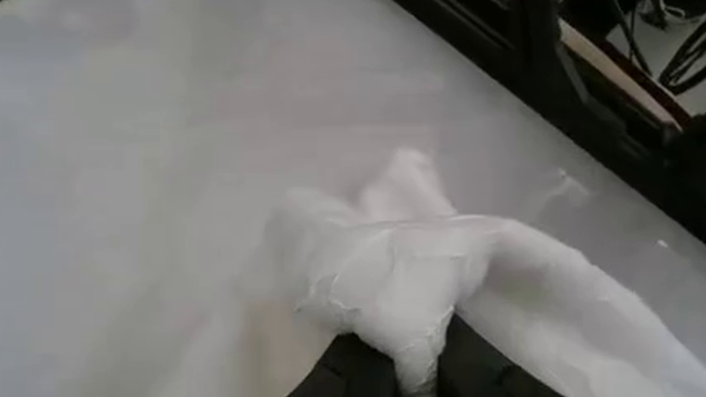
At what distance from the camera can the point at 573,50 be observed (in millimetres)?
399

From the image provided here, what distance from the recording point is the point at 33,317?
0.573 ft

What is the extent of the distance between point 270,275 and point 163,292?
0.044m

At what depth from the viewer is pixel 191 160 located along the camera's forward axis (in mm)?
240

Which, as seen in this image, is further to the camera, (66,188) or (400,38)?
(400,38)

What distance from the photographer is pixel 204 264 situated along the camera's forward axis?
0.698 feet

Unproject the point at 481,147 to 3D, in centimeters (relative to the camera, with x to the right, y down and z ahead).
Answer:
(8.0, -3.1, 33.7)

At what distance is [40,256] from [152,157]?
0.064 meters

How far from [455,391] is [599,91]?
37.0cm

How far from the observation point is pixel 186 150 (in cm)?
24.2

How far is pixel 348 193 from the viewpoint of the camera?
0.880ft

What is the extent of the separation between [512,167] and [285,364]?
0.664 ft

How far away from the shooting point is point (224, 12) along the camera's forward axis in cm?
30.9

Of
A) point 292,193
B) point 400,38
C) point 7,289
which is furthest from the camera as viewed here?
point 400,38

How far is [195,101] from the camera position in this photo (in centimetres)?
26.1

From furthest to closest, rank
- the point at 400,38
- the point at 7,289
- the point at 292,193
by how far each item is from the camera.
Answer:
1. the point at 400,38
2. the point at 292,193
3. the point at 7,289

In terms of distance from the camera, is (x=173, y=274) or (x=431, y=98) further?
(x=431, y=98)

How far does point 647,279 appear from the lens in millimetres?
333

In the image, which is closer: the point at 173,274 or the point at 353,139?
the point at 173,274

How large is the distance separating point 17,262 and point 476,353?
0.172 metres

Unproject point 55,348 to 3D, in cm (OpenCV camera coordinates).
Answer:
(-9.9, 5.0, 17.2)

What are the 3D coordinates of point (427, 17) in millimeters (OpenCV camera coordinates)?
(52, -127, 383)

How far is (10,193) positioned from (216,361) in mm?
99
